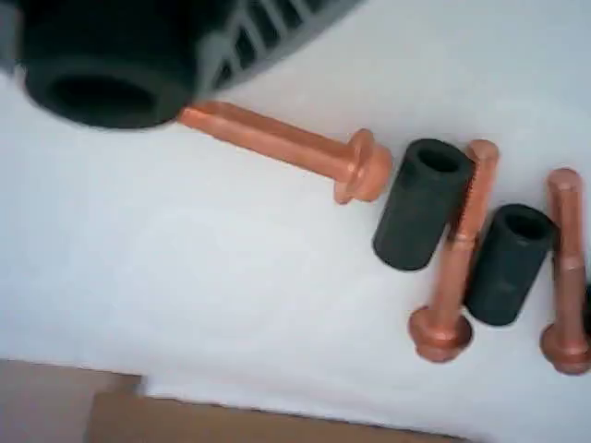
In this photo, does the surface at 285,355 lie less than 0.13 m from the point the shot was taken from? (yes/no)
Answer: no
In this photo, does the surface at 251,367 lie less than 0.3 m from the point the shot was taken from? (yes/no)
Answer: yes
